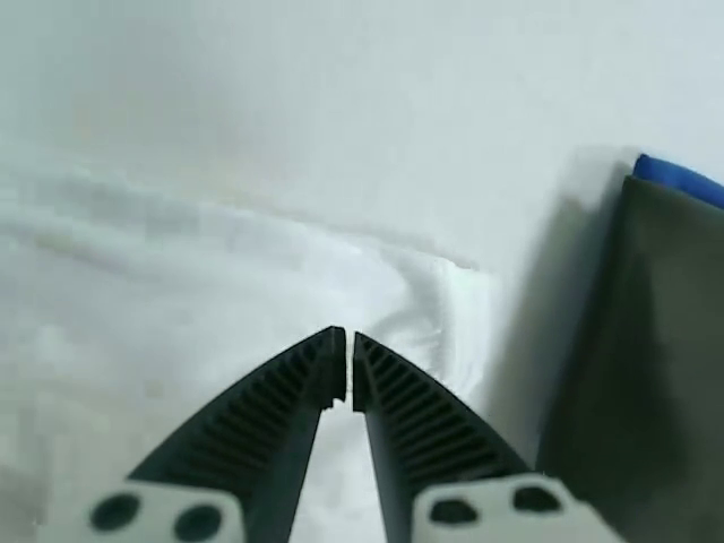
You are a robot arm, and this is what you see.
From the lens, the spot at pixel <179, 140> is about 21.7 centimetres away.
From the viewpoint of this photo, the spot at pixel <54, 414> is 21.7 centimetres away.
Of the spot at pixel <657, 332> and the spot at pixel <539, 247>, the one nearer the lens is the spot at pixel <657, 332>.
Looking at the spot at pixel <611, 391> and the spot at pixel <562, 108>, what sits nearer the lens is the spot at pixel <611, 391>.
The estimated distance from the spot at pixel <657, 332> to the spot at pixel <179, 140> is 20.5 centimetres.
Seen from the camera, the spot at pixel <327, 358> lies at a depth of 12.3 centimetres.
